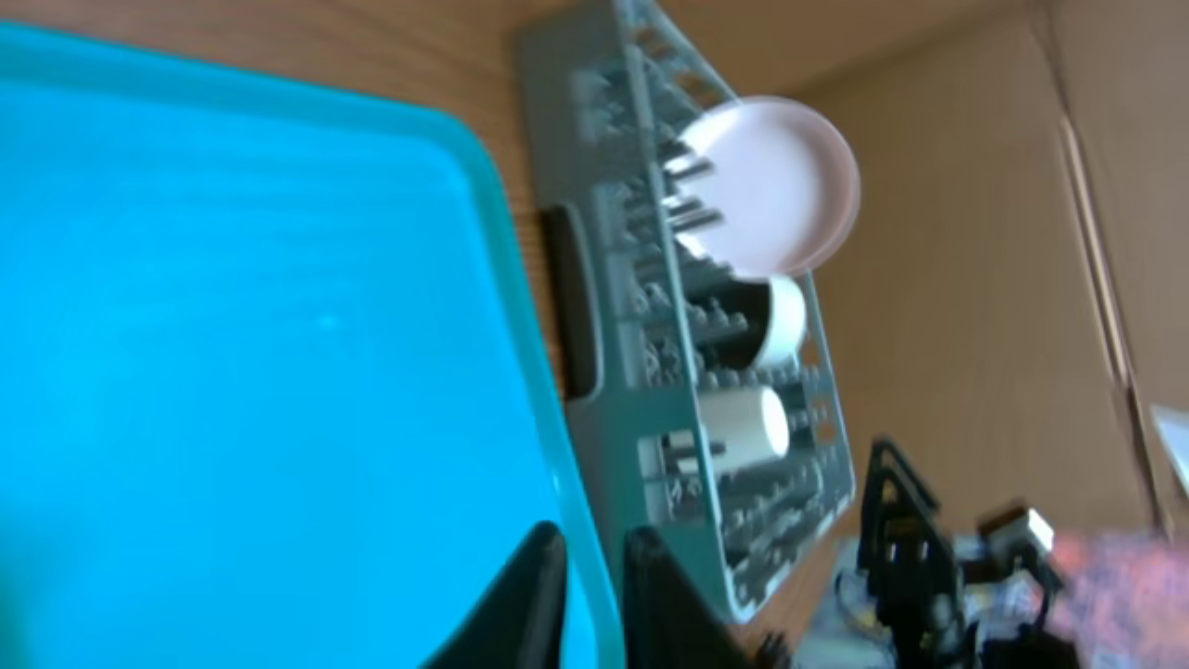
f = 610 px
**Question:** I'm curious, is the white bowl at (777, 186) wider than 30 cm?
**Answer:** no

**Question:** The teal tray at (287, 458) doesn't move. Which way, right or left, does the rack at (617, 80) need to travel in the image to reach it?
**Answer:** left

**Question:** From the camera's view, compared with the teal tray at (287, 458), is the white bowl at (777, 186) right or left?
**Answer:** right

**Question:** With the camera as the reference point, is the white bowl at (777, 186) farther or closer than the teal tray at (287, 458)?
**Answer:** farther

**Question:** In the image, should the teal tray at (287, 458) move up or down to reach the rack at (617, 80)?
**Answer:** up

